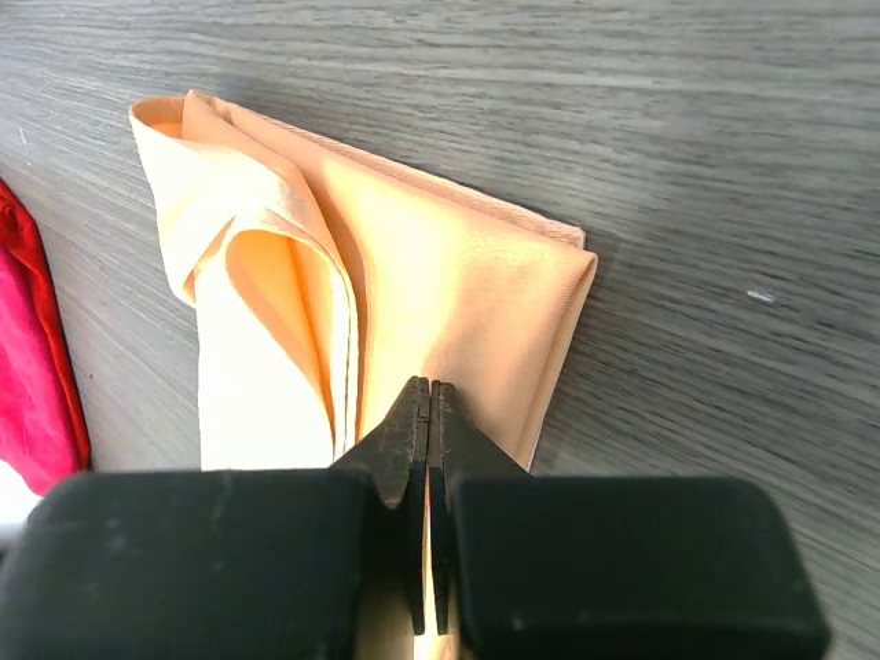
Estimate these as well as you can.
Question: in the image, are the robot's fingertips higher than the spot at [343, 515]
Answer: yep

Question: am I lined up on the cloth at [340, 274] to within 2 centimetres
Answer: nope

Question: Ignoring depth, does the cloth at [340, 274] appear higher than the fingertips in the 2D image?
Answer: yep

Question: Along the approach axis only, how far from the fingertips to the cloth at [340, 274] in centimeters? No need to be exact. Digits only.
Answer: 2

